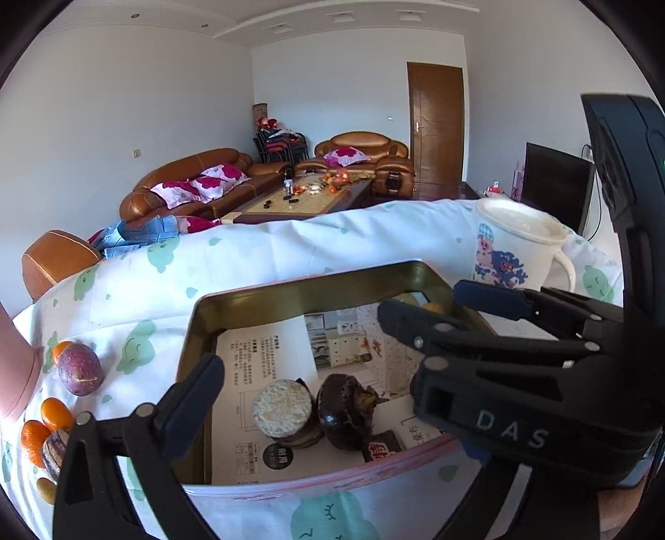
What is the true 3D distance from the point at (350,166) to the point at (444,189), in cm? 172.6 cm
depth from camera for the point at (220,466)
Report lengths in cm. 11.9 cm
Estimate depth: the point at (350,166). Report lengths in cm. 295.8 cm
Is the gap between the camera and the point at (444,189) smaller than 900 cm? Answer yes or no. Yes
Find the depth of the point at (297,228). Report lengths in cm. 27.2 cm
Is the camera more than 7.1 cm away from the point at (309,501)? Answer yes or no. Yes
